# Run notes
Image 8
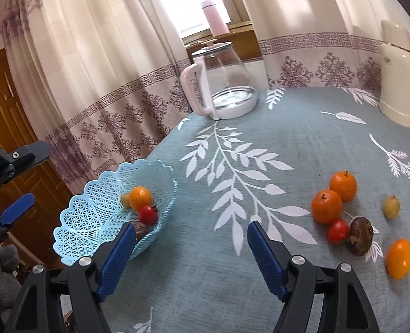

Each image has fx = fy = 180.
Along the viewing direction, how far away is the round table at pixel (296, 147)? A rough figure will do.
282 mm
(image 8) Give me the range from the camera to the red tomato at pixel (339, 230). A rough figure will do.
135 mm
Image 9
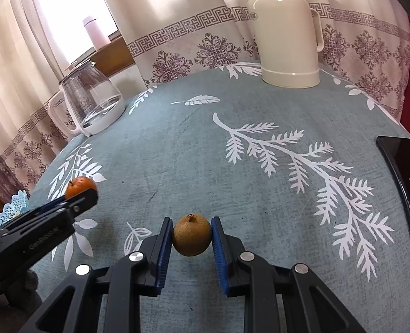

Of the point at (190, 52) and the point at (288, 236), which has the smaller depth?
the point at (288, 236)
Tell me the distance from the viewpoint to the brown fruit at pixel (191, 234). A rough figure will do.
105 mm
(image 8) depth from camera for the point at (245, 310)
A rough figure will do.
126 mm
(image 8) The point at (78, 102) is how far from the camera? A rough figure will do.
889 mm
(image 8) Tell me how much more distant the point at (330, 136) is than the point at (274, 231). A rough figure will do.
84 mm
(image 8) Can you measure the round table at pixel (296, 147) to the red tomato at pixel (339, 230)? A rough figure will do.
177 mm
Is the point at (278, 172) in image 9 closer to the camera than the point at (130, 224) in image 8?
no
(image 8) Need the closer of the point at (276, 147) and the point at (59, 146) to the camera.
the point at (276, 147)
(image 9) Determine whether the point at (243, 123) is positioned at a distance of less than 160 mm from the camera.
no
